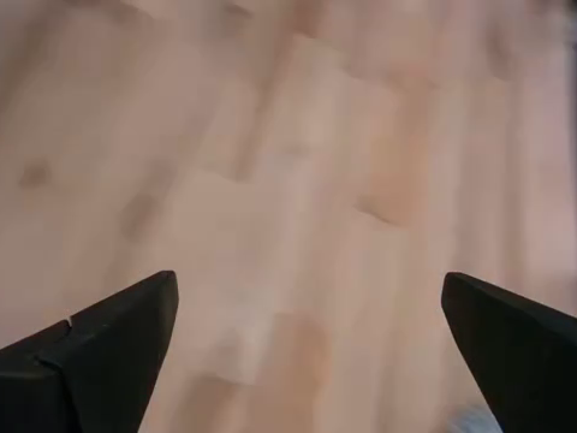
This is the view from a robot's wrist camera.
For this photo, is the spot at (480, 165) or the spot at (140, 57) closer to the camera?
The spot at (140, 57)
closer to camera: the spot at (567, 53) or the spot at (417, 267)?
The spot at (417, 267)
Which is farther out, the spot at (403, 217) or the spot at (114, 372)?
The spot at (403, 217)
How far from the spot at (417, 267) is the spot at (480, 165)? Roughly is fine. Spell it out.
One hundred twenty-six millimetres
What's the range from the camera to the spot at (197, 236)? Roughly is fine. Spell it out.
Two hundred fifty-six millimetres
